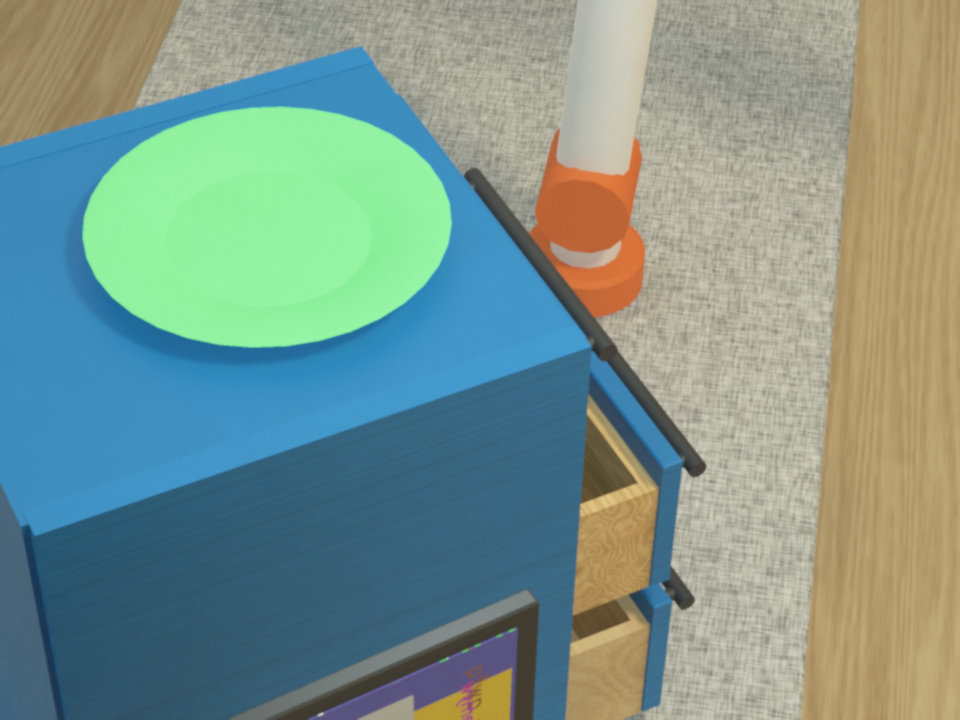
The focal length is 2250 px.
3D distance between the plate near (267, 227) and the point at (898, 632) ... 1.5 m
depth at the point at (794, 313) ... 1.6 m
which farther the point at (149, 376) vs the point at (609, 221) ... the point at (609, 221)
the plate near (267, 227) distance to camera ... 1.1 m
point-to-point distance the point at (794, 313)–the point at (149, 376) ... 0.7 m
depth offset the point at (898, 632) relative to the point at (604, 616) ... 1.1 m
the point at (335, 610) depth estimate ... 1.1 m
